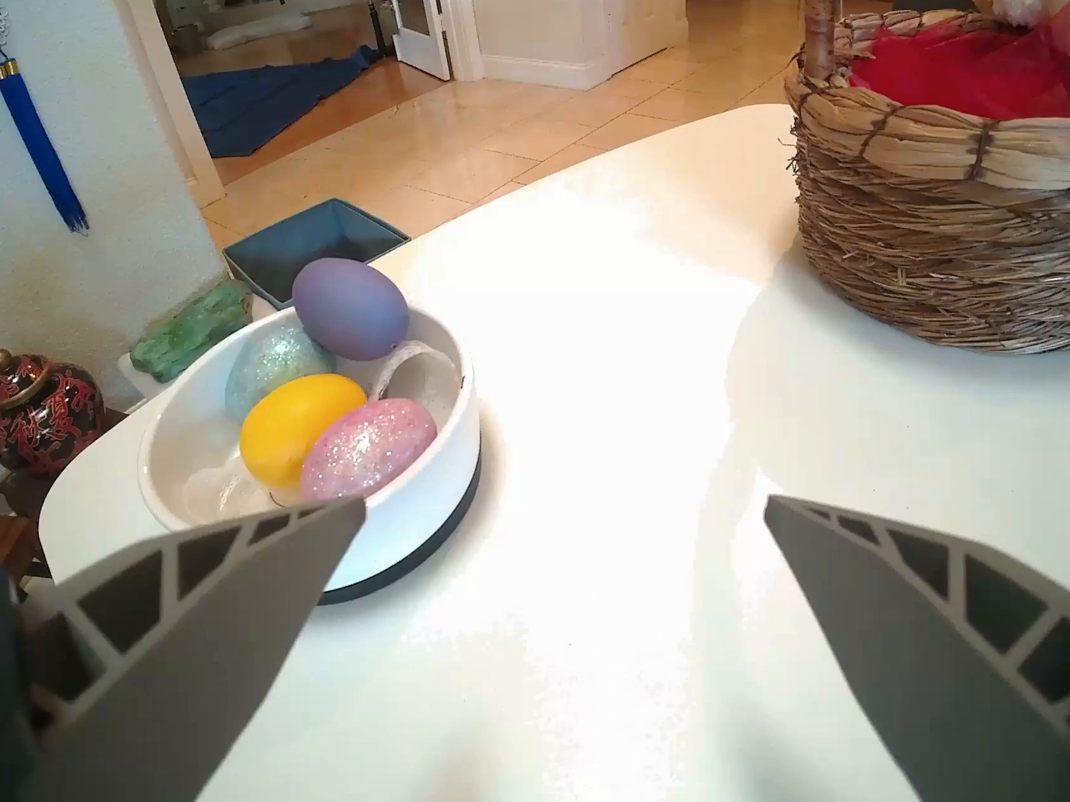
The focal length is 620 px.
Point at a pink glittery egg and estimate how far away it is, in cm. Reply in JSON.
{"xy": [367, 450], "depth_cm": 21.6}
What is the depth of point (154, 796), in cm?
5.6
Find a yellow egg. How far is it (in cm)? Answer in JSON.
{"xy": [295, 426], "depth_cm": 23.2}
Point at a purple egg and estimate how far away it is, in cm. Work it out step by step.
Position in the image: (348, 305)
Edges: (308, 263), (390, 352)
Size in pixels = sqrt((390 - 308)**2 + (352 - 263)**2) = 121 px
Actual size ~ 5.3 cm
Depth = focal length * actual size / size in pixels = 620 * 5.3 / 121 = 27.2 cm
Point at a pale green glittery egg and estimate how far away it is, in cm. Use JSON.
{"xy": [275, 363], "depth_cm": 25.9}
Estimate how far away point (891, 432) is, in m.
0.27
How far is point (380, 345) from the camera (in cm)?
26.0
